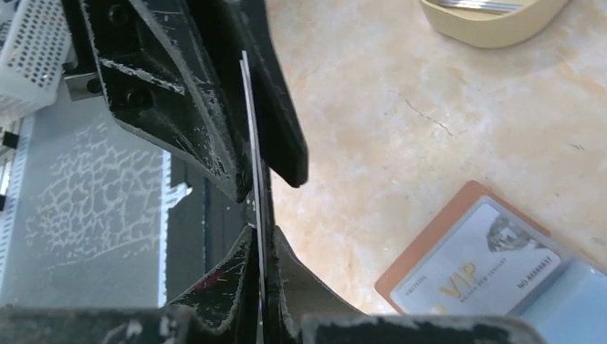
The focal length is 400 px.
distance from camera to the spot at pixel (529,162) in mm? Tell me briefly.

It's 273 mm away.

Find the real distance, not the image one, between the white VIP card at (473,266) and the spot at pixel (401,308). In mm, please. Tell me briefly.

54 mm or so.

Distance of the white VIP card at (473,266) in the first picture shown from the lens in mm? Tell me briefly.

About 258 mm.

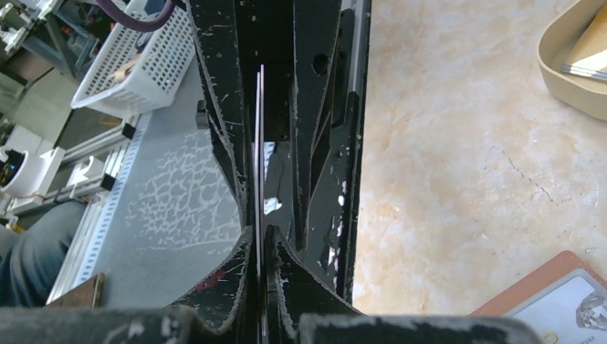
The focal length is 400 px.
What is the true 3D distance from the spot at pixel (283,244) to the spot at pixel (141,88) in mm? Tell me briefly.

About 662 mm.

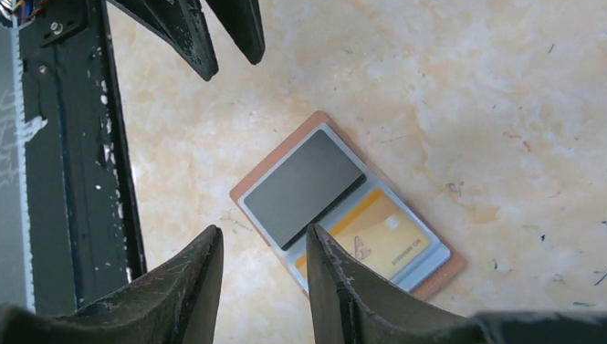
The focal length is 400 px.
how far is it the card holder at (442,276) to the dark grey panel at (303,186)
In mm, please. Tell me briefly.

Estimated: 117 mm.

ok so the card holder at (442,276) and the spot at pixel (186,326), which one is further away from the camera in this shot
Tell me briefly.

The card holder at (442,276), it's more distant.

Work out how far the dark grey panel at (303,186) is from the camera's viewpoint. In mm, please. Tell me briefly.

About 306 mm from the camera.

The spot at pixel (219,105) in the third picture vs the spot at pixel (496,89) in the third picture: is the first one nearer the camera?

no

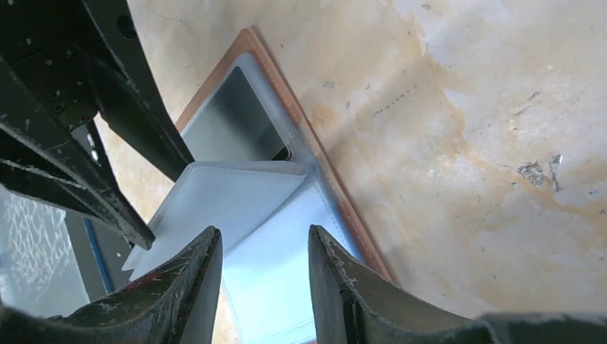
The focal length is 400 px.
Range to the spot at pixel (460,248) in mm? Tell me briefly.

It's roughly 145 mm from the lens.

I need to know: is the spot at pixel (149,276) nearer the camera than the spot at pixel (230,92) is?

yes

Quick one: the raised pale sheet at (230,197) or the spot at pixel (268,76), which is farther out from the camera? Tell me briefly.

The spot at pixel (268,76) is further.

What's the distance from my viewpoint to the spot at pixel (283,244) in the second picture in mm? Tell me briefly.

Roughly 119 mm.

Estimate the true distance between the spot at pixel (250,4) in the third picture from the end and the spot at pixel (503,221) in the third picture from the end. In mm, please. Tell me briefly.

I get 254 mm.

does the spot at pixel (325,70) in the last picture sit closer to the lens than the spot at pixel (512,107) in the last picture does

no

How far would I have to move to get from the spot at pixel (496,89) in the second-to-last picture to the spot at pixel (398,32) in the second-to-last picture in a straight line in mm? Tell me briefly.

87 mm or so.

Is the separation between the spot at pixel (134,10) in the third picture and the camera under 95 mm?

no

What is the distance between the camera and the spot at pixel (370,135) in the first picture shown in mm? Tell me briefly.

I'd estimate 338 mm.

